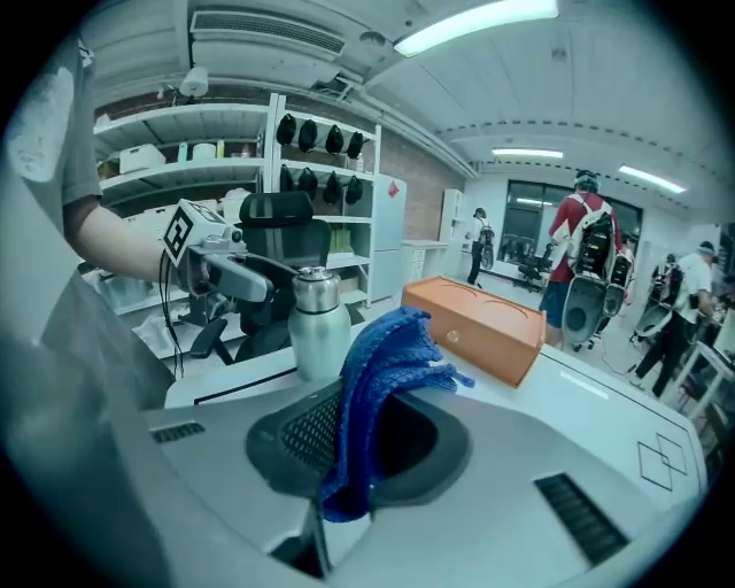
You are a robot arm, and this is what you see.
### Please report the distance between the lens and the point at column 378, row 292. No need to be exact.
Roughly 223cm from the viewpoint.

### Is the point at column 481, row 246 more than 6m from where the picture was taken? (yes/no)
No

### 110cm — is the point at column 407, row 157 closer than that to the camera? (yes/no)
No

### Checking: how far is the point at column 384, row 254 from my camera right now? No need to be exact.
Around 208cm.

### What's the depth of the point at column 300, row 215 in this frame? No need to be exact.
Roughly 78cm.

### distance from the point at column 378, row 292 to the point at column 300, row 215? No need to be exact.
I get 157cm.

